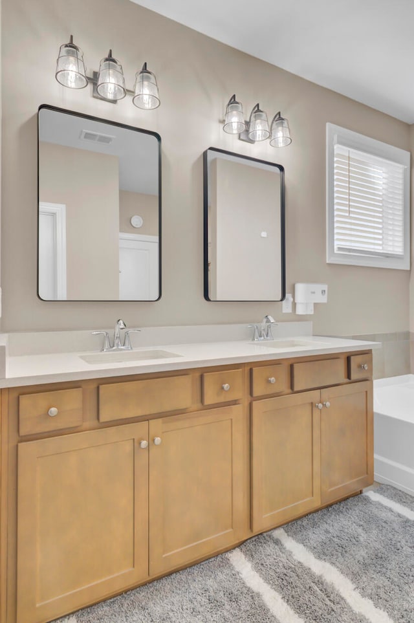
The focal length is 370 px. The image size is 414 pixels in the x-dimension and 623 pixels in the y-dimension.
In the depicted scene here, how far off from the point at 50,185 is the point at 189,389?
1144 mm

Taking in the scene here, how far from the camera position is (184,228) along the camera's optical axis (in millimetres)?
2086

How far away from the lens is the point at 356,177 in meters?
2.89

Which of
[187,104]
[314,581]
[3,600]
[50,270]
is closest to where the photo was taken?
[3,600]

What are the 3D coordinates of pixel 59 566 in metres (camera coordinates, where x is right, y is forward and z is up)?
(-0.49, 1.22, -0.85)

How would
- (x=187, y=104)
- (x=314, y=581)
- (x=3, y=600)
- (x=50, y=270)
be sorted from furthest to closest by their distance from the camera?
1. (x=187, y=104)
2. (x=50, y=270)
3. (x=314, y=581)
4. (x=3, y=600)

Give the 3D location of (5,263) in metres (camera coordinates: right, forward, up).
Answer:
(-0.91, 1.65, 0.22)

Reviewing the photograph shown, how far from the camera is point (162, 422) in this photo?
4.62 feet

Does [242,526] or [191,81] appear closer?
[242,526]

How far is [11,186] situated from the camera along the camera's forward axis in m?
1.66

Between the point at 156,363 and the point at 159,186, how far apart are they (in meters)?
1.06

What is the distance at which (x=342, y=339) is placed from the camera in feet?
7.48

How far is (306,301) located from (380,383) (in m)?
1.10

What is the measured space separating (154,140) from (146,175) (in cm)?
21

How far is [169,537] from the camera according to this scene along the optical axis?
1419 millimetres

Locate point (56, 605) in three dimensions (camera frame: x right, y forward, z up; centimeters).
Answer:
(-50, 122, -98)

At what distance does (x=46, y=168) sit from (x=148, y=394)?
1.15m

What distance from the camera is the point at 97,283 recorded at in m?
1.83

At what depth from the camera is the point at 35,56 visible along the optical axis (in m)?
1.71

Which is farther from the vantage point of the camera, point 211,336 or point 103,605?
point 211,336

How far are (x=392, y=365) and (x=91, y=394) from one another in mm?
2672

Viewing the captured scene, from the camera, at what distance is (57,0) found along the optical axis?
1764 millimetres

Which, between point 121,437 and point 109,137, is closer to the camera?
point 121,437
